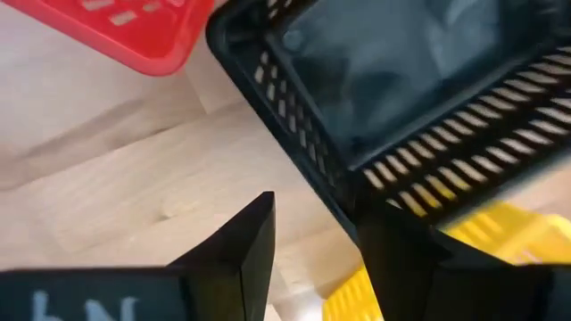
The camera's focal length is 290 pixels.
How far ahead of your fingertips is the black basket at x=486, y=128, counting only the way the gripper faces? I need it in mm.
38 mm
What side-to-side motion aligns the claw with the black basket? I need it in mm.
Right 85 mm
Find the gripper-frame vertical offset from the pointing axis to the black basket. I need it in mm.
Up 22 mm
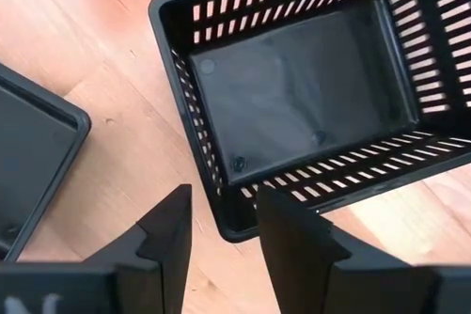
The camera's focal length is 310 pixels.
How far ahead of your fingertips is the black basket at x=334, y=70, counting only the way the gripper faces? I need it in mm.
94 mm
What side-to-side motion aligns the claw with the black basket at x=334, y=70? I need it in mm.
Right 71 mm
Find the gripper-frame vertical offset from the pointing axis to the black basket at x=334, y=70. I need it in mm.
Up 33 mm
